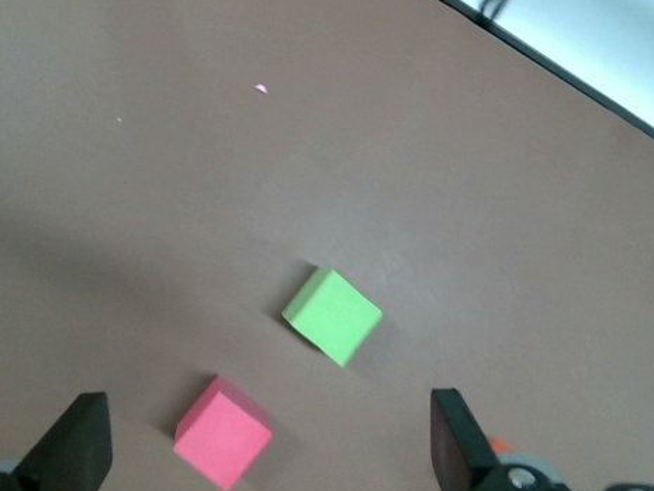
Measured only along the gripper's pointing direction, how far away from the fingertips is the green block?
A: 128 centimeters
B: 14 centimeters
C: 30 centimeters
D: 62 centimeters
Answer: C
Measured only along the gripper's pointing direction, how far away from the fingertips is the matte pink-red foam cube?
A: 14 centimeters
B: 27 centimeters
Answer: B
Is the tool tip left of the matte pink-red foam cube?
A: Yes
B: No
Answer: B
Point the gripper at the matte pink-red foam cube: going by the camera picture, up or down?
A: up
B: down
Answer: B
